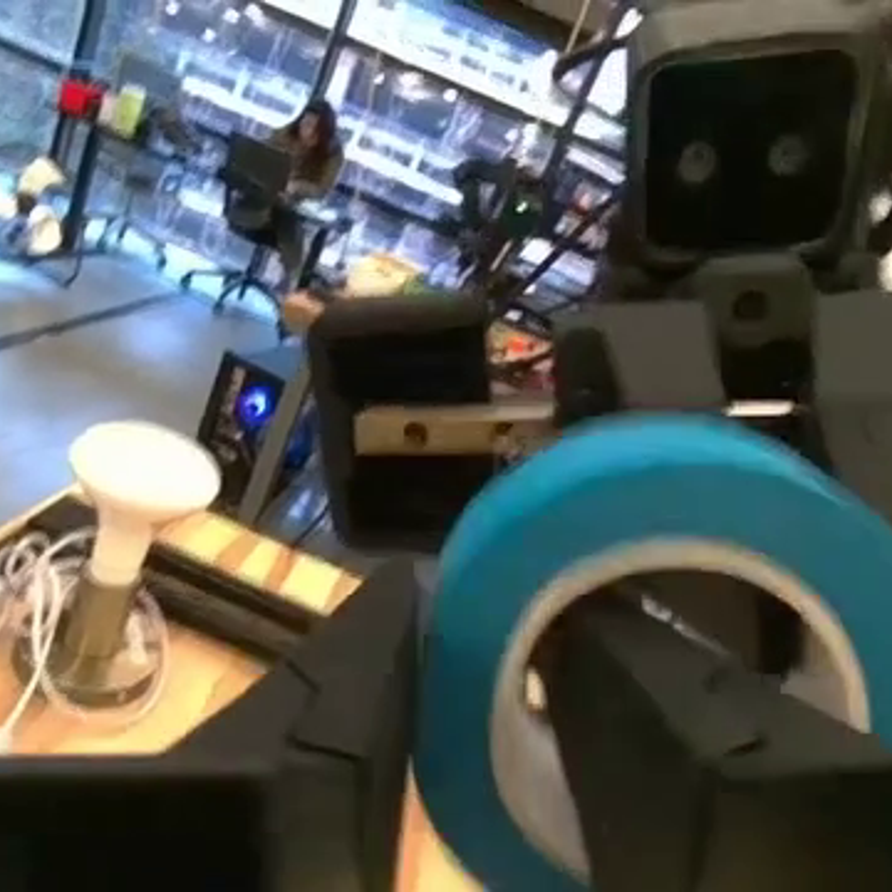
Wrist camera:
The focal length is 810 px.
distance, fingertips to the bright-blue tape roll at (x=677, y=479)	3.6 cm
